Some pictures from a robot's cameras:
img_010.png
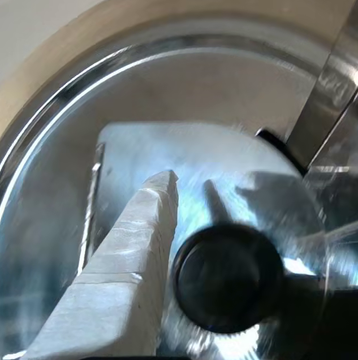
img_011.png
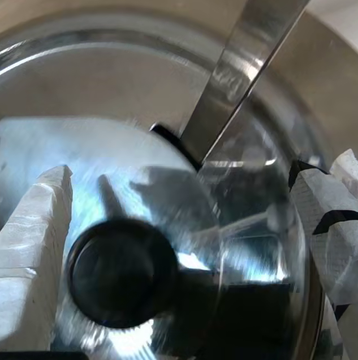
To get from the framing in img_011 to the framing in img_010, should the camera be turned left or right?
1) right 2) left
2) left
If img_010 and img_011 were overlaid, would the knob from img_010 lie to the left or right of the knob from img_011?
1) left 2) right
2) right
